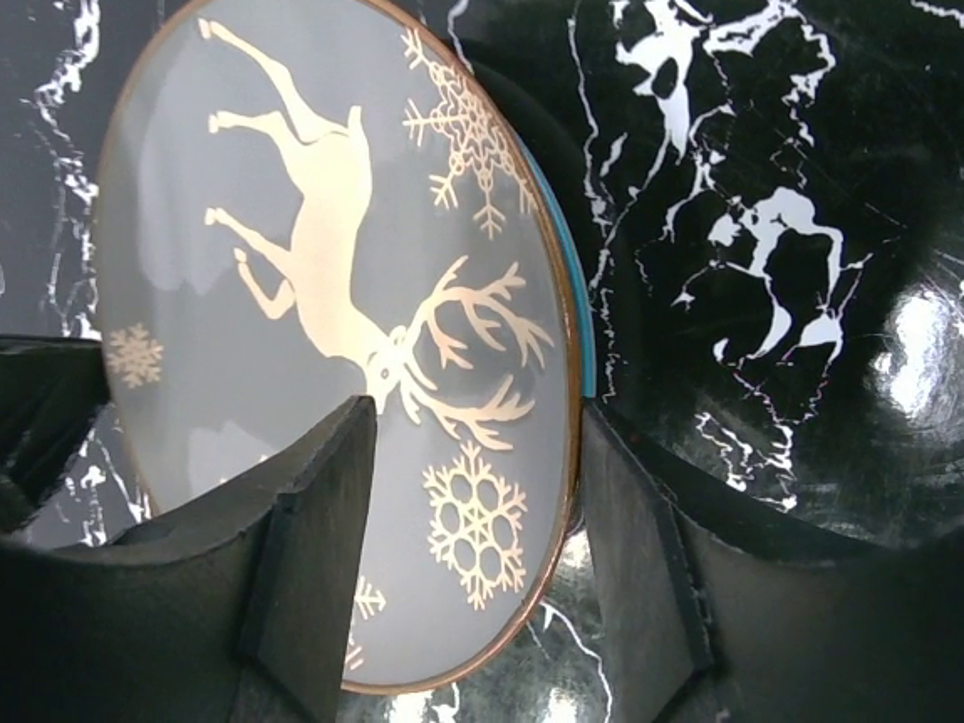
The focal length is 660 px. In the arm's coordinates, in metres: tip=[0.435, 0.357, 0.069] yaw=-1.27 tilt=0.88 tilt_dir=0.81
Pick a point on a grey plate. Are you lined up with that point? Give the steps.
Grey plate: at (342, 244)
Spot straight below the gripper: (520, 393)
Error right in the image ≈ -0.063 m
Error up in the image ≈ 0.039 m
Image right, in the arm's axes = (cos(yaw), sin(yaw)) = (cos(-1.27), sin(-1.27)) = (0.296, -0.955)
Image up, in the arm's axes = (-sin(yaw), cos(yaw)) = (0.955, 0.296)
Move = error right · image right + error up · image up = -0.063 · (0.296, -0.955) + 0.039 · (0.955, 0.296) = (0.019, 0.072) m
New position = tip + move = (0.435, 0.357) + (0.019, 0.072) = (0.454, 0.429) m
Length of the move = √(0.019² + 0.072²) = 0.074 m
Lined up (within 0.02 m)? 0.074 ≥ 0.02, so no
